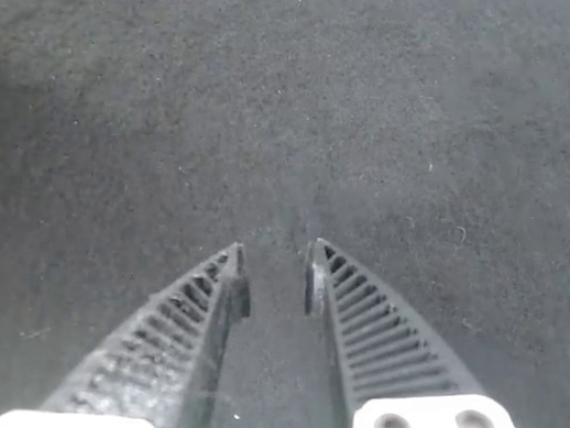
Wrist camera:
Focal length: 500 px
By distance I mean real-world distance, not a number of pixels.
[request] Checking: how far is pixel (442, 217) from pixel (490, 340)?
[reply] approx 43 millimetres
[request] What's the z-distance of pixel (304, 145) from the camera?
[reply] It's roughly 186 millimetres from the lens.
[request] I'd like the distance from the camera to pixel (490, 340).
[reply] Roughly 164 millimetres.
